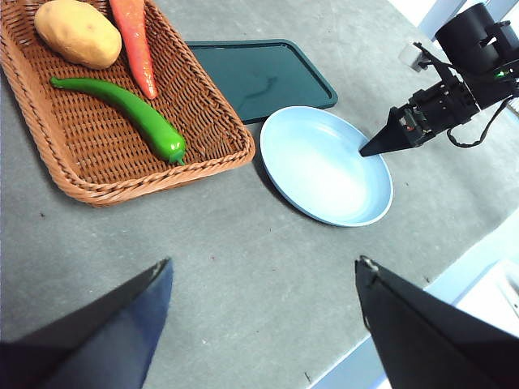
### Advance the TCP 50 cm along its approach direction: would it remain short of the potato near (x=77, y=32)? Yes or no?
no

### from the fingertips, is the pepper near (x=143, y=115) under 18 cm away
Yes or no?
no

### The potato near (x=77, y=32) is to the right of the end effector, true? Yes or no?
no

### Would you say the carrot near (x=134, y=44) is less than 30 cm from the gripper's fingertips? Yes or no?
no

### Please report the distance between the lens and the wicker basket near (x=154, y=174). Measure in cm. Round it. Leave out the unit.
32

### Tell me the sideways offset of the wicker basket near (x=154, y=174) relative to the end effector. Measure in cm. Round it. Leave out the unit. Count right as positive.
-10

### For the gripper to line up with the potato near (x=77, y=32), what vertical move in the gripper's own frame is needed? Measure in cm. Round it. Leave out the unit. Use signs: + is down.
-9

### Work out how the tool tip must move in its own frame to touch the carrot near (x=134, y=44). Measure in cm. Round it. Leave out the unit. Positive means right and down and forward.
[-15, -8, 36]

